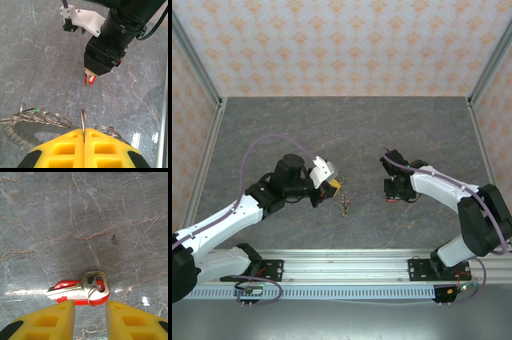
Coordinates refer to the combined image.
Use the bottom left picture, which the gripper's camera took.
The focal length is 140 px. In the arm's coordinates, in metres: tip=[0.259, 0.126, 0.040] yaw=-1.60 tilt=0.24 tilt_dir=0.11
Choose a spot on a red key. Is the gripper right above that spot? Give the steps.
Red key: pixel (76, 292)
Spot straight below the gripper: (91, 290)
Error right in the image ~ -0.013 m
Error up in the image ~ -0.002 m
Image right, in the arm's axes = (cos(yaw), sin(yaw)) = (cos(-1.60), sin(-1.60)) = (-0.029, -1.000)
Image up, in the arm's axes = (-sin(yaw), cos(yaw)) = (1.000, -0.029)
Move = error right * image right + error up * image up = -0.013 * (-0.029, -1.000) + (-0.002) * (1.000, -0.029) = (-0.002, 0.013) m
New position = tip + move = (0.259, 0.126) + (-0.002, 0.013) = (0.257, 0.139) m
Length of the move = sqrt((-0.002)**2 + 0.013**2) = 0.013 m
Lined up (within 0.02 m)? 0.013 < 0.02, so yes
